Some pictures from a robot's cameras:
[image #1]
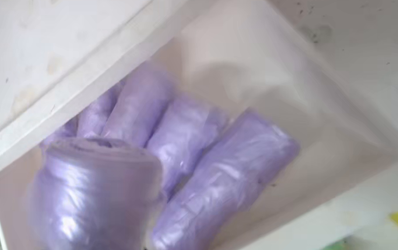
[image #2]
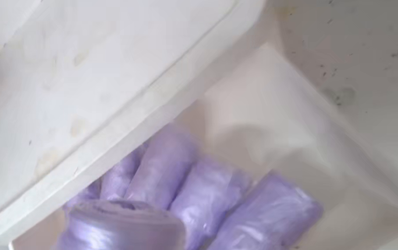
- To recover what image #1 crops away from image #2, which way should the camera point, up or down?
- Up.
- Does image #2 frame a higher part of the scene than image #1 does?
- Yes.
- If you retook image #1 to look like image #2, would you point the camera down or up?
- Up.
